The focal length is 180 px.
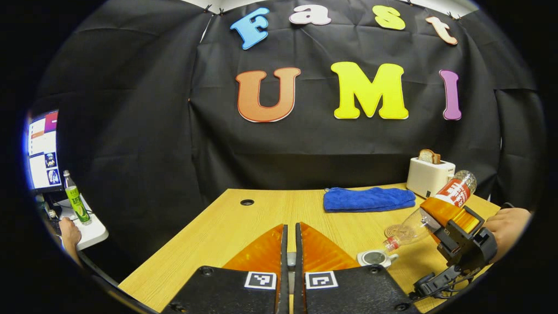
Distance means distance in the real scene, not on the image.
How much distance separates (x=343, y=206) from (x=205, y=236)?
0.425 metres

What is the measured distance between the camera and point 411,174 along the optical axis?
1.923ft

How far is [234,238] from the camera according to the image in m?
0.392

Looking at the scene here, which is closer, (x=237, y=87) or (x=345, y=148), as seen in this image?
(x=345, y=148)

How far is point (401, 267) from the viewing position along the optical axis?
8.56 inches

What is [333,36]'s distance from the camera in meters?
0.627

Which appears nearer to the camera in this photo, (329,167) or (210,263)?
(210,263)

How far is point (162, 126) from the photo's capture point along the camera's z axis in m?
0.656

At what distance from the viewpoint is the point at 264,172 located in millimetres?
780

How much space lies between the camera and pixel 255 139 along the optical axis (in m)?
0.760

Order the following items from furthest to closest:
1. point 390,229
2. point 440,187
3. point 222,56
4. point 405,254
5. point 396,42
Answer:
1. point 222,56
2. point 396,42
3. point 440,187
4. point 390,229
5. point 405,254

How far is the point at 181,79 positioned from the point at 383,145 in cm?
103.7

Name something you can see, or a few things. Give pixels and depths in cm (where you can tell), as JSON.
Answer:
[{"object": "teapot", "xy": [375, 258], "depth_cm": 22.0}, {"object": "wooden table", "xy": [230, 226], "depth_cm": 45.1}, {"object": "white toaster", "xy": [429, 174], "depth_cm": 46.8}, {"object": "monitor", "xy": [44, 150]}, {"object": "green bottle", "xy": [76, 202]}, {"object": "folded blue cloth", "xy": [369, 199], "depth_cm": 53.5}]

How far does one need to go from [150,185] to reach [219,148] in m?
0.394

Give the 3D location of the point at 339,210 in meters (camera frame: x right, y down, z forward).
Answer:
(0.196, 0.204, 0.527)

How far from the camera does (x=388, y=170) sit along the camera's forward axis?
666 millimetres

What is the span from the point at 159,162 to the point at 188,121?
0.941 feet

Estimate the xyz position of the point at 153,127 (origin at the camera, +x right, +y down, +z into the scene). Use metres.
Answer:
(-0.550, -0.138, 0.612)
